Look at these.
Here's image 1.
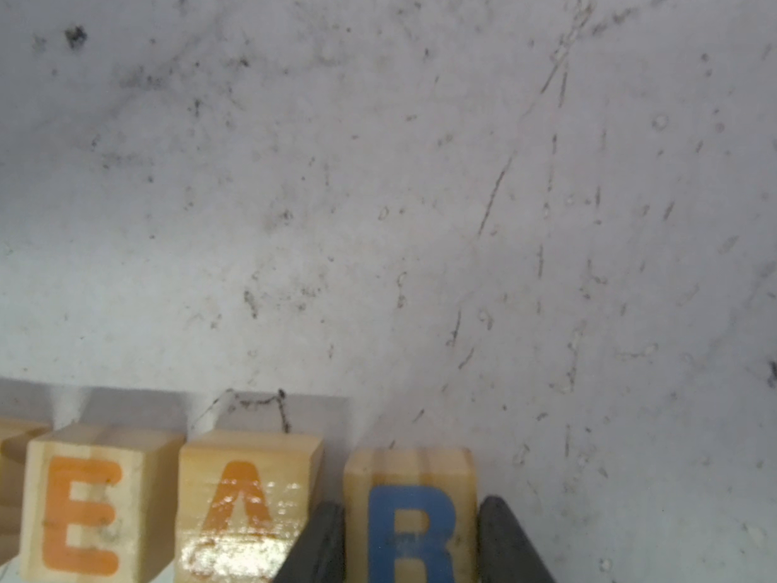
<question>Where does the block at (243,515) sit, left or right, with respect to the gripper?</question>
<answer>left</answer>
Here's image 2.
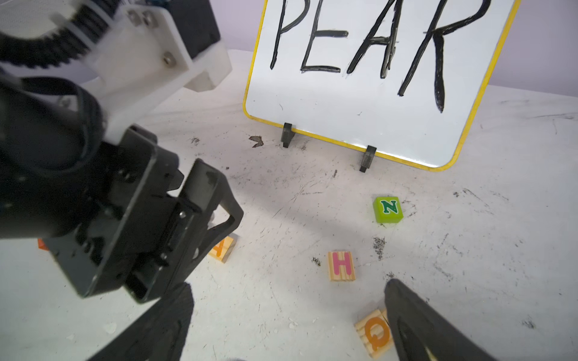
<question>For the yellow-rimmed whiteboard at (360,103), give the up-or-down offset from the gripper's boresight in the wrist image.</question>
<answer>up: 4.3 centimeters</answer>
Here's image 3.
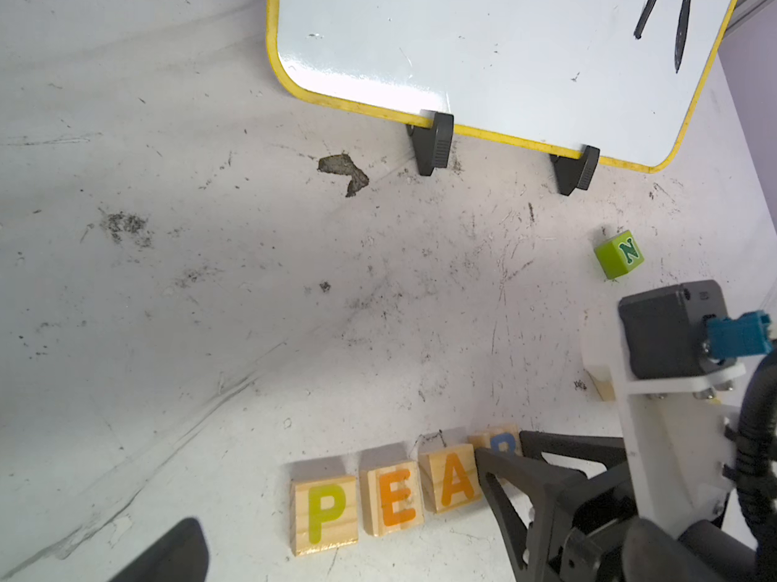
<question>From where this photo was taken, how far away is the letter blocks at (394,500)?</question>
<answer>21.7 centimeters</answer>
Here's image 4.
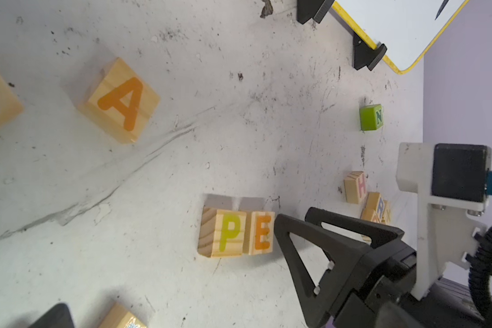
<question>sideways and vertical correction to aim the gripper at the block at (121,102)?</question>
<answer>left: 5.4 centimeters, up: 3.9 centimeters</answer>
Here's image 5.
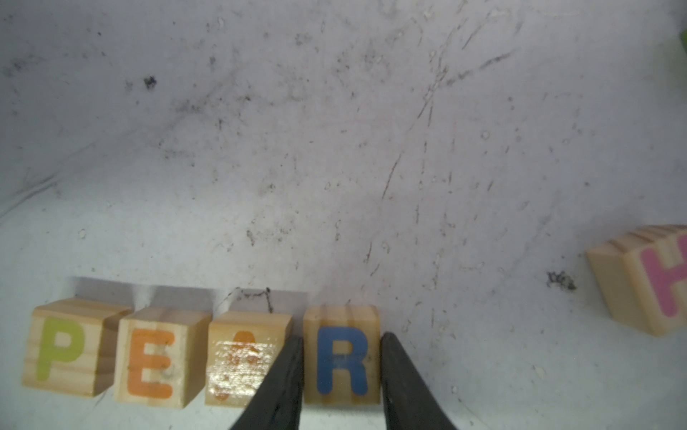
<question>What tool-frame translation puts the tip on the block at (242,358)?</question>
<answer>left: 3.8 centimeters, down: 0.1 centimeters, back: 0.3 centimeters</answer>
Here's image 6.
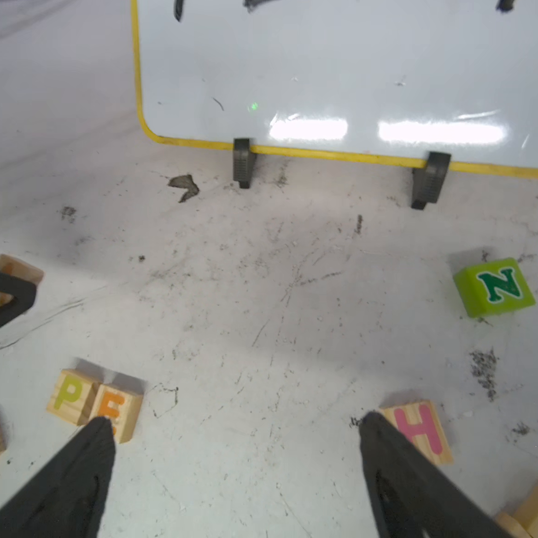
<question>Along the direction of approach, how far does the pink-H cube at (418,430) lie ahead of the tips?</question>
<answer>5.8 centimeters</answer>
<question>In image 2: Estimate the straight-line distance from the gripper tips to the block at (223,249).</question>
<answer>19.2 centimeters</answer>
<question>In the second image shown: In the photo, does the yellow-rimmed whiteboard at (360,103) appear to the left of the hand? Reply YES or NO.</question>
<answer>NO</answer>
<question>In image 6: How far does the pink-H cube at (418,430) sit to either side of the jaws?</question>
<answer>right: 10.7 centimeters</answer>
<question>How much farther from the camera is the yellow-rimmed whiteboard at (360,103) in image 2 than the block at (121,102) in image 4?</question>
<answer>16.0 centimeters</answer>
